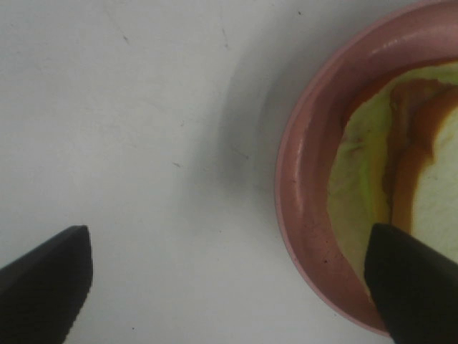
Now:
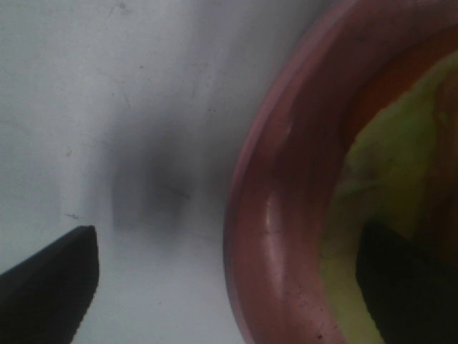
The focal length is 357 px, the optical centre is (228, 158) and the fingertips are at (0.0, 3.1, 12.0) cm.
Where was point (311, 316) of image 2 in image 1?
[320, 246]
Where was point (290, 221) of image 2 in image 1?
[309, 171]
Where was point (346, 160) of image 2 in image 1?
[344, 130]
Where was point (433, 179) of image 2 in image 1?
[391, 138]
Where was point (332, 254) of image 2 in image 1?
[335, 191]
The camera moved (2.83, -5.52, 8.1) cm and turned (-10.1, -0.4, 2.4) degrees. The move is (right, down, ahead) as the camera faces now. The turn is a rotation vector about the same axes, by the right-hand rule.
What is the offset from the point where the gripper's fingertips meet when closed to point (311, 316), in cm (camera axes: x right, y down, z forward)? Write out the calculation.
Match in image 1: (320, 246)
Lens distortion: small
With the camera's turn undone = (320, 246) rotated by (10.1, 0.4, -2.4) degrees = (322, 178)
Disparity in y = 178 - 316 = -138 px
Pixels from centre = 178 - 158 = 20 px
Depth = (focal length * move down - pixels from centre * move ahead) / disparity = (357 * (-5.52) - 20 * 8.1) / (-138) = (-1970.64 - 162) / (-138) = -2132.64 / (-138) = 15.5 cm
Right of the camera = (x - centre x) * depth / focal length = (311 - 228) * 15.5 / 357 = 3.6 cm
Down from the camera = (y - centre y) * depth / focal length = (316 - 158) * 15.5 / 357 = 6.9 cm
From the fingertips = (right, down, depth) - fingertips = (3.6, 6.9, 15.5) - (0.0, 3.1, 12.0) = (3.6, 3.8, 3.5) cm
Would closing now pinch that exact spot? no
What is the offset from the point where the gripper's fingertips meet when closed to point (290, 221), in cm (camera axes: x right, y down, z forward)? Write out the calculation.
Match in image 1: (309, 171)
Lens distortion: small
With the camera's turn undone = (309, 171) rotated by (10.1, 0.4, -2.4) degrees = (312, 104)
Disparity in y = 104 - 221 = -117 px
Pixels from centre = 104 - 158 = -54 px
Depth = (focal length * move down - pixels from centre * move ahead) / disparity = (357 * (-5.52) - (-54) * 8.1) / (-117) = (-1970.64 - (-437.4)) / (-117) = -1533.24 / (-117) = 13.1 cm
Right of the camera = (x - centre x) * depth / focal length = (290 - 228) * 13.1 / 357 = 2.3 cm
Down from the camera = (y - centre y) * depth / focal length = (221 - 158) * 13.1 / 357 = 2.3 cm
From the fingertips = (right, down, depth) - fingertips = (2.3, 2.3, 13.1) - (0.0, 3.1, 12.0) = (2.3, -0.8, 1.1) cm
Would closing now pinch that exact spot? maybe
